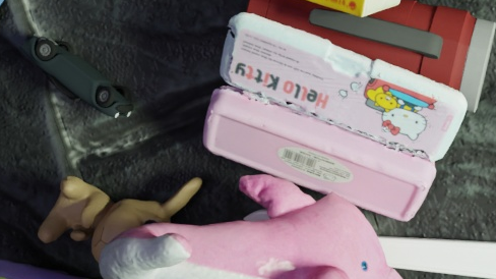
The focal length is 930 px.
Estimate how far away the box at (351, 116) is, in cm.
77.0
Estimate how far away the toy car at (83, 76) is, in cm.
84.1
